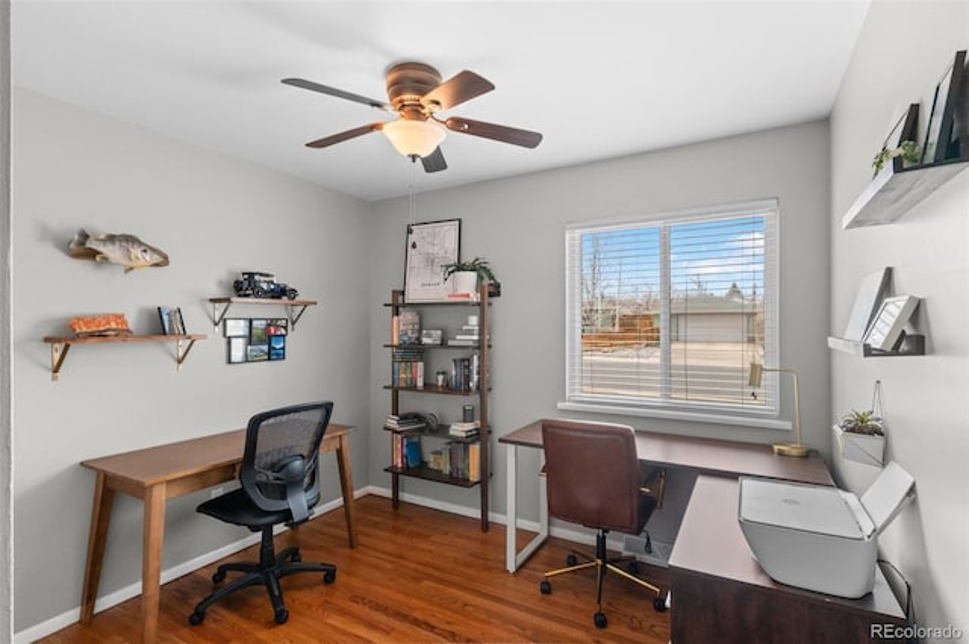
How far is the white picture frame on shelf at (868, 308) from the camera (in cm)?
151.0
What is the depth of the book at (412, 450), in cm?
385.4
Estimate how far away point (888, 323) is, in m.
1.191
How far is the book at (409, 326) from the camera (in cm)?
386.5
